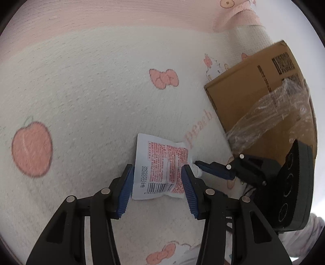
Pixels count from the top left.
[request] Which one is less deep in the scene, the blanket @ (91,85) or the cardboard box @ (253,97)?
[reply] the blanket
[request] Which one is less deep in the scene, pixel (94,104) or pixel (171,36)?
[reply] pixel (94,104)
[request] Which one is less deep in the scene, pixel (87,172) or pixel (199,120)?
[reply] pixel (87,172)
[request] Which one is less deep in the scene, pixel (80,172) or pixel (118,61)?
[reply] pixel (80,172)
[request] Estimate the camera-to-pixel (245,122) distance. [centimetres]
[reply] 17.8 cm
